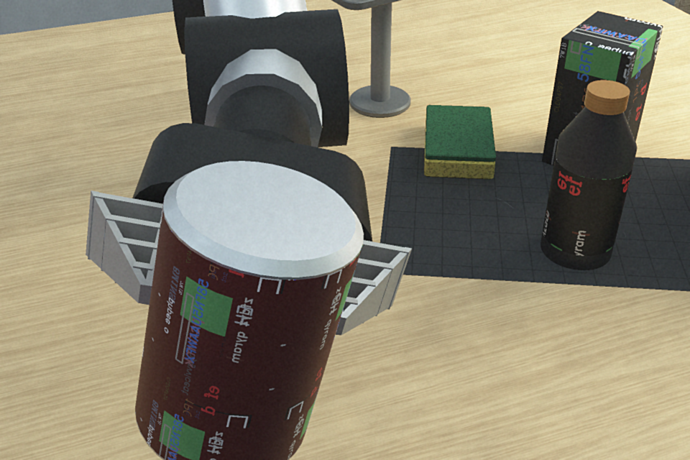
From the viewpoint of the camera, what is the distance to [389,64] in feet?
2.757

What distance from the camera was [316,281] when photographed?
267mm

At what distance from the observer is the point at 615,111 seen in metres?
0.569

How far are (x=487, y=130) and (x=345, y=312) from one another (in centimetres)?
48.4

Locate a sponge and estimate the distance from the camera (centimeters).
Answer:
(459, 142), 75.4 centimeters

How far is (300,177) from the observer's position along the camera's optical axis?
0.311 m

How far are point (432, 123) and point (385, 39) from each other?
0.353ft

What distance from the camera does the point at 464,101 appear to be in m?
0.877

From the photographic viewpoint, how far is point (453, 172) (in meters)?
0.745

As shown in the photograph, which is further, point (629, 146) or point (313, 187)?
point (629, 146)

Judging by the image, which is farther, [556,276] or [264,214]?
[556,276]

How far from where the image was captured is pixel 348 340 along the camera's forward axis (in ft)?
1.895

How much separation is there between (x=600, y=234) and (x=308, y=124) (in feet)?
0.930

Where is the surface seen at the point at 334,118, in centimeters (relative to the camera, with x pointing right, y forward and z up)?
(-0.7, 49.8, 7.0)

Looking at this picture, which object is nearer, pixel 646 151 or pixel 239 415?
pixel 239 415

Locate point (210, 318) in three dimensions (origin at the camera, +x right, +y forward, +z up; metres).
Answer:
(-0.046, 0.270, -0.030)

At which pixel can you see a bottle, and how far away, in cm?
(590, 180), 58.9 cm

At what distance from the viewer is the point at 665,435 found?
1.657 feet

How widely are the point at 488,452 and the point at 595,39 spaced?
1.263 ft
